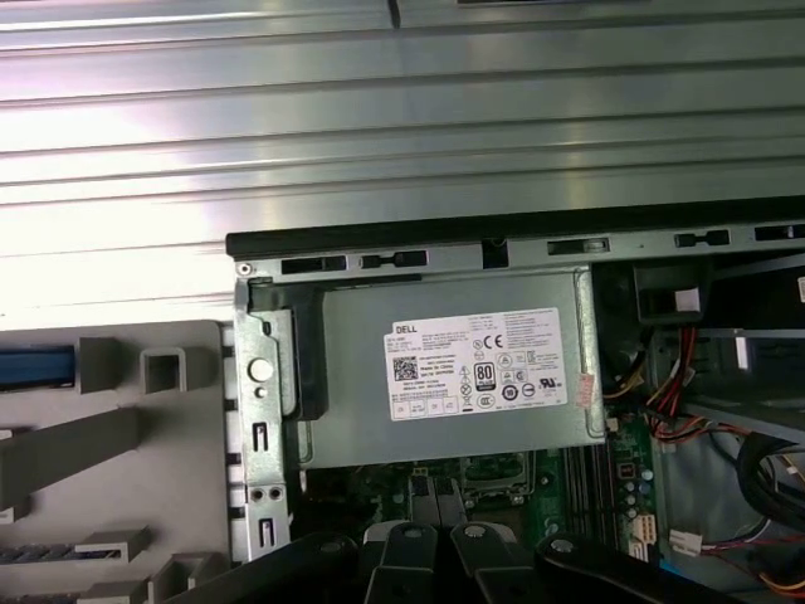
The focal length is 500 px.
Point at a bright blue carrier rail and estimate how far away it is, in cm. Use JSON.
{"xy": [37, 368], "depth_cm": 29.4}
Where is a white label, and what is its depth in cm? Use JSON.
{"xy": [477, 365], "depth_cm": 21.6}
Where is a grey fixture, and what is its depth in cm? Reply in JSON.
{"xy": [127, 441], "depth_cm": 34.8}
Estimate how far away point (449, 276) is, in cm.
21.3
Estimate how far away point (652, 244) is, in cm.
21.1
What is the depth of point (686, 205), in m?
0.215
